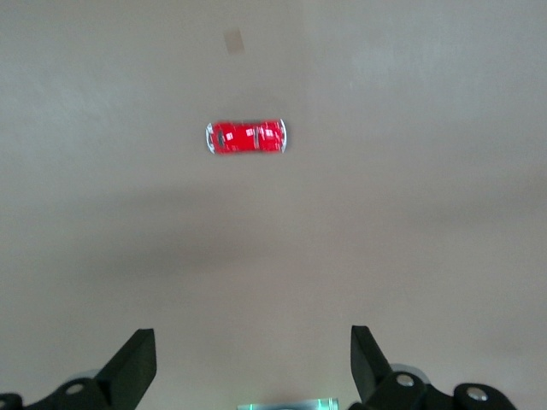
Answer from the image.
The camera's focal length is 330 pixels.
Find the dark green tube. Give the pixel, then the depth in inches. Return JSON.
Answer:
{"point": null, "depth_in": null}
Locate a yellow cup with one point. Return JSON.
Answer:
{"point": null}
